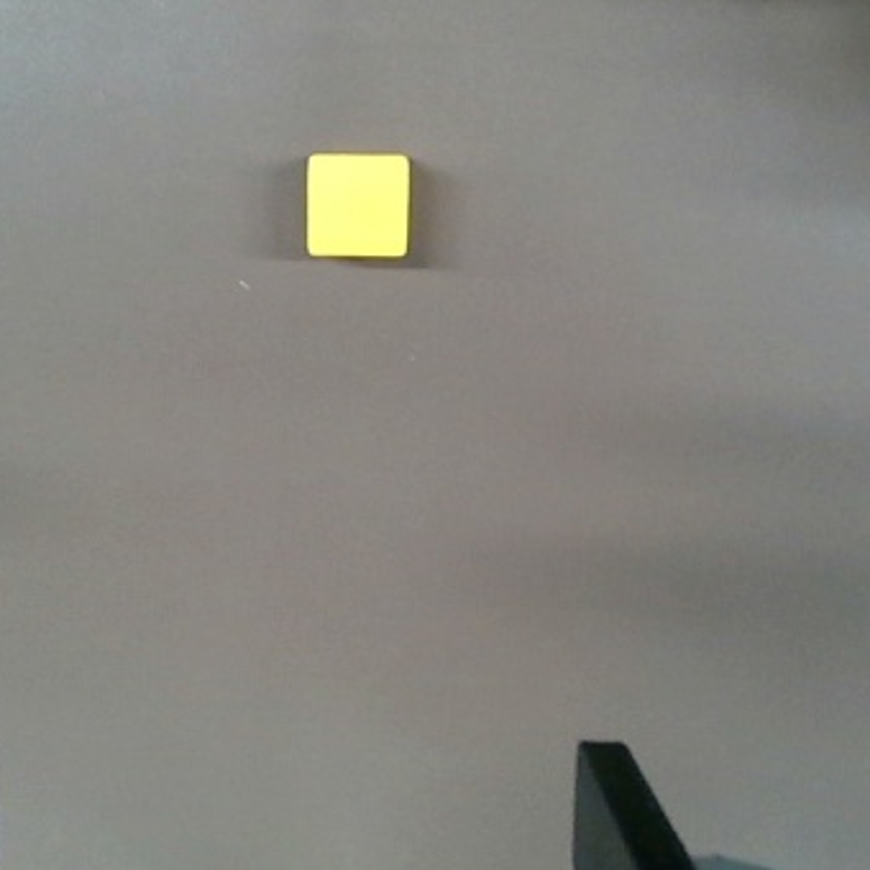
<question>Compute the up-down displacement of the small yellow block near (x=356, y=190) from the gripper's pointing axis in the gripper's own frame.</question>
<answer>12.7 cm up</answer>
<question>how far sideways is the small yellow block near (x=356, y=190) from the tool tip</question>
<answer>1.3 cm right</answer>
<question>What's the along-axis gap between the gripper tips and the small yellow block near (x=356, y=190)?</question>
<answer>34.0 cm</answer>
